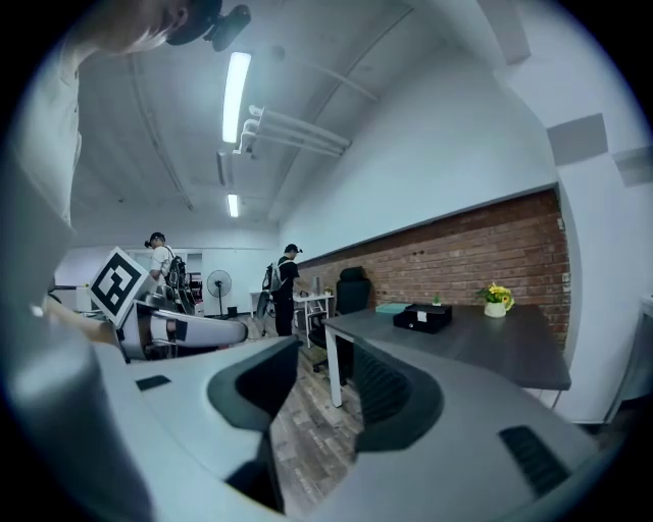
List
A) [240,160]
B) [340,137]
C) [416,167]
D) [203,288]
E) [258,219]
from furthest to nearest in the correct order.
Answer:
[258,219], [203,288], [240,160], [340,137], [416,167]

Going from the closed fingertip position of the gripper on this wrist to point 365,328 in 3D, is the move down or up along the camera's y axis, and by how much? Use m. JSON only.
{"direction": "down", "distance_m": 0.327}

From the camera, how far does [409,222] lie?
3.822 feet

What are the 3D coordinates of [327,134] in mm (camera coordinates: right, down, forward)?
(-22, -1689, 1695)

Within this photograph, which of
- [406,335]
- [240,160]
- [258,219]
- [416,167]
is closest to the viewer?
[406,335]

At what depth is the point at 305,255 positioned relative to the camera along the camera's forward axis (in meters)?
3.078

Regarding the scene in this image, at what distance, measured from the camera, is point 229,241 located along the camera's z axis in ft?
14.295

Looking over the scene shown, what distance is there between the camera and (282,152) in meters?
2.273

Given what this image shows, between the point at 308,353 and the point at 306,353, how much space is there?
0.030 meters

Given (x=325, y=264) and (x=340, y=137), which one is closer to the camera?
(x=340, y=137)

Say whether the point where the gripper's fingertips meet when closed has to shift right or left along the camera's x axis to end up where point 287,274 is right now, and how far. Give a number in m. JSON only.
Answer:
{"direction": "left", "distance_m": 0.600}

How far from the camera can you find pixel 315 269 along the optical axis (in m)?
2.998

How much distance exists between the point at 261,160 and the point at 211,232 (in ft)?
10.335

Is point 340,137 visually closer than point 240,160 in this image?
Yes

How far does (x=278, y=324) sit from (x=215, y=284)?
10.222 feet

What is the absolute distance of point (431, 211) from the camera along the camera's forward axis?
997mm

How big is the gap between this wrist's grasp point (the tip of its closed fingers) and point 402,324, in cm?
79.8

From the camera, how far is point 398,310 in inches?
40.31

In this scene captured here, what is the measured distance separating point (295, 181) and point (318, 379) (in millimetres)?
3516

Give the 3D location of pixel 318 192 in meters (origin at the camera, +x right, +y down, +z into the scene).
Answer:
(-0.173, -1.223, 2.571)

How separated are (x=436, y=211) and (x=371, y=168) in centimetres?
89.8

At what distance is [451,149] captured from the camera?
0.789 m

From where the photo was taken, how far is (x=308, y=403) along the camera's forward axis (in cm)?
102.8

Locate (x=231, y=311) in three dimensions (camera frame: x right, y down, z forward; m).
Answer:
(-2.920, 1.502, 4.039)

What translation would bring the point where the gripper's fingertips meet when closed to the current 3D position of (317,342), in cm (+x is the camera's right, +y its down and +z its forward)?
(-9.9, 73.8, 129.6)

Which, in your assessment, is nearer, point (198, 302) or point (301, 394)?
point (301, 394)

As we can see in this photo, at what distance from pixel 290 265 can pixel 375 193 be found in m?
1.504
